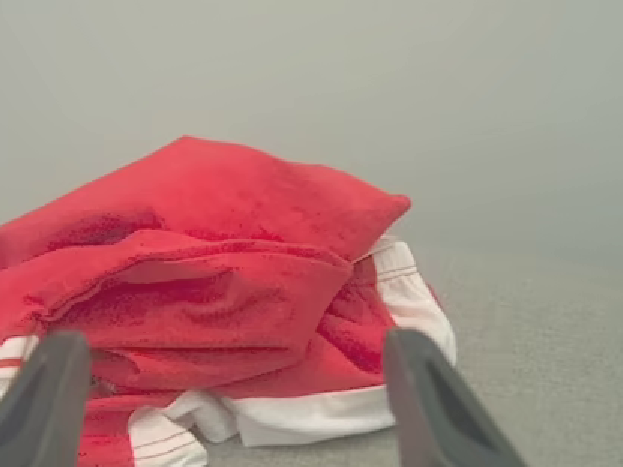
garment in view: Yes.
camera depth of pixel (27, 54) (cm): 83.8
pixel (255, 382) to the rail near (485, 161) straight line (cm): Not in this picture.
